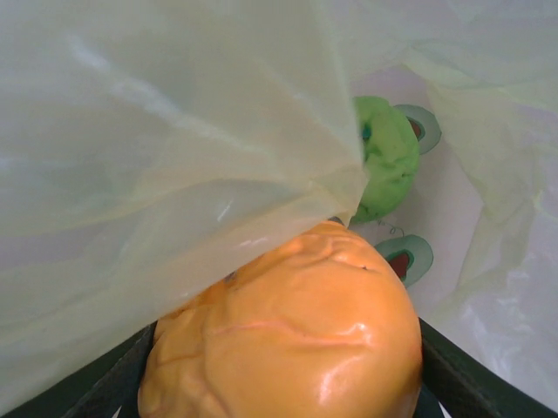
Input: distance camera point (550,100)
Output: Approx. 11.1in
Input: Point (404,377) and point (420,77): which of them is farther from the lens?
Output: Point (420,77)
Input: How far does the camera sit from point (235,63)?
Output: Approx. 11.0in
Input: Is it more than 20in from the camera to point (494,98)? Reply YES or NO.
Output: NO
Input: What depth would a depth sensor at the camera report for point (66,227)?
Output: Approx. 8.1in
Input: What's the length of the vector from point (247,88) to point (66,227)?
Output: Approx. 6.5in
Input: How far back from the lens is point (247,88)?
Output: Approx. 10.8in
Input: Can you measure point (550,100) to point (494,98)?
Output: Approx. 1.9in
